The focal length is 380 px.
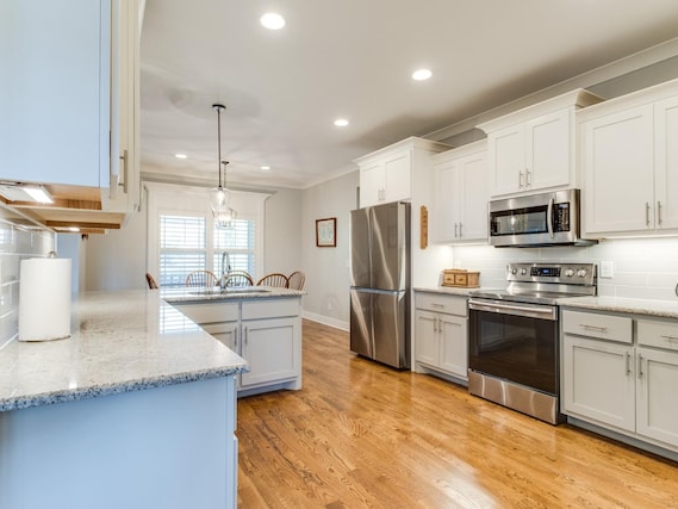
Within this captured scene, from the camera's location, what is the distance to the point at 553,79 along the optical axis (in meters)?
3.02

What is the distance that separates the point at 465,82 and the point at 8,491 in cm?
339

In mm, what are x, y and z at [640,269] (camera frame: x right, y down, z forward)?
(2076, 106, 2654)

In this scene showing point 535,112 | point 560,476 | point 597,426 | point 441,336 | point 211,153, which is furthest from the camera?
point 211,153

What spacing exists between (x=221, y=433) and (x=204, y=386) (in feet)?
0.46

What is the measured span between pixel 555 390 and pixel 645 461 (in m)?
0.57

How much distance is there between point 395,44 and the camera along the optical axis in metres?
2.52

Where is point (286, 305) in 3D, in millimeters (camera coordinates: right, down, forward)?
(-446, 434, 3259)

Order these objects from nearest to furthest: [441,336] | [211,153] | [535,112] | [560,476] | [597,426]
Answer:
[560,476], [597,426], [535,112], [441,336], [211,153]

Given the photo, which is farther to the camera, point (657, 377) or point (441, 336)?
point (441, 336)

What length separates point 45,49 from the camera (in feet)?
2.61

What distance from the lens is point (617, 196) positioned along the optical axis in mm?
2548

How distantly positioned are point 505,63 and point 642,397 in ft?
7.64

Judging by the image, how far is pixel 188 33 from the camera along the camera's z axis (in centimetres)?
240

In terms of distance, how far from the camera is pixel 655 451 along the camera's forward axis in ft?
7.33

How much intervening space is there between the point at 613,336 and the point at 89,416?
106 inches

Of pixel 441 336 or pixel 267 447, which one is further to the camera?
pixel 441 336

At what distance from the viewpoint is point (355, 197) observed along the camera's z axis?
572 centimetres

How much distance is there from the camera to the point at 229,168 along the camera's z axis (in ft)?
19.5

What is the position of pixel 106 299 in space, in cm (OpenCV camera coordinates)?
(-151, 29, 250)

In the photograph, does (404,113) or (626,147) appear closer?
(626,147)

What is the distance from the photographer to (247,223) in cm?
681

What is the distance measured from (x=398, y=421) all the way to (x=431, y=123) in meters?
2.91
